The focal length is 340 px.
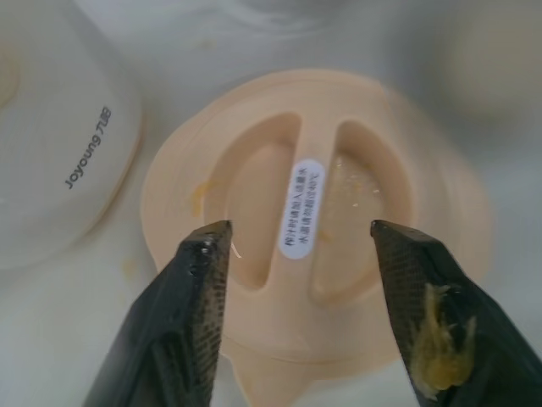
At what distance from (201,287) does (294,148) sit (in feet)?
0.300

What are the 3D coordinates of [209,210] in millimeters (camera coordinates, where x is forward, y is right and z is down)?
(140, -26, 2)

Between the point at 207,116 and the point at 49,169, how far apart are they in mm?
67

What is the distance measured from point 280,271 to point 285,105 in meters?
0.074

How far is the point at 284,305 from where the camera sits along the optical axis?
12.2 cm

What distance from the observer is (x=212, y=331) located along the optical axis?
0.252 ft

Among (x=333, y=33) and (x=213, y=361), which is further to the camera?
(x=333, y=33)

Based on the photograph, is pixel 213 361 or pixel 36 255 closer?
pixel 213 361

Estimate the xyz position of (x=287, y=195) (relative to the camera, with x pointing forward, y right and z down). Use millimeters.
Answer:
(134, 7, -4)

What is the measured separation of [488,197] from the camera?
5.51 inches

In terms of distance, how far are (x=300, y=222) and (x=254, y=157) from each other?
0.127 ft

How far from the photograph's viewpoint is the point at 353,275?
0.129 meters

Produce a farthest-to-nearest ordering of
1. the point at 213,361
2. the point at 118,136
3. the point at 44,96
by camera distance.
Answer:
the point at 118,136 > the point at 44,96 > the point at 213,361

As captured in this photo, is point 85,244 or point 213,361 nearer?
point 213,361

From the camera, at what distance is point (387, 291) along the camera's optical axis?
0.102 metres

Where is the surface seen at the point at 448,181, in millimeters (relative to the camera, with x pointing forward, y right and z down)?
(137, 73, -10)

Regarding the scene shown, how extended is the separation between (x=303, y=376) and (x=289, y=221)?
56 mm

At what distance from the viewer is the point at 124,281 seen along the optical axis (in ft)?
0.513

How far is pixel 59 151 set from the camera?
127 millimetres

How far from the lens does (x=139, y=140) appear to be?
170 millimetres

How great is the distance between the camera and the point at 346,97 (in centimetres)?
14.9

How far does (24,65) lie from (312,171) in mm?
106

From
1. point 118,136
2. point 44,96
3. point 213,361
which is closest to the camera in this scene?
point 213,361
